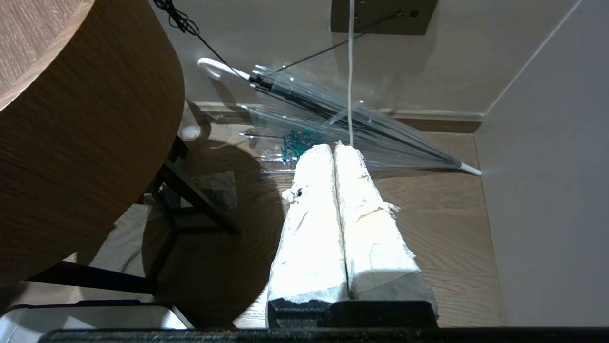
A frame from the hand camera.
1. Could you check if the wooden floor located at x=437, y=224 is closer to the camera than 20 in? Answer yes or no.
no
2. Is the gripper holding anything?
No, its two white-wrapped fingers are closed together with nothing visible held between them.
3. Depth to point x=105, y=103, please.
Somewhere near 9 in.
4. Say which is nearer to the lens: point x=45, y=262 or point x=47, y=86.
Point x=47, y=86.
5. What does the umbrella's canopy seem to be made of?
It seems to be made of clear plastic.
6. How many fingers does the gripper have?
The gripper has two fingers.
